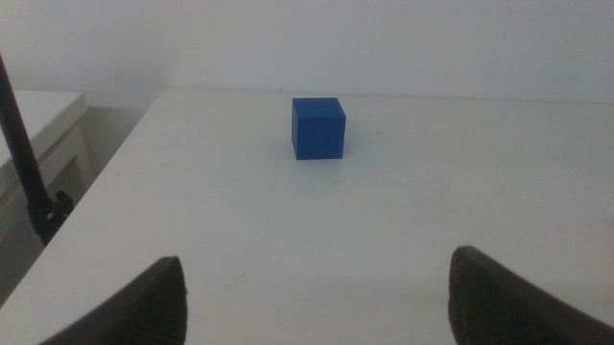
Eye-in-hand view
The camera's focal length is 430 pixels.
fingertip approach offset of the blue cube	336mm
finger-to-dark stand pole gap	427mm
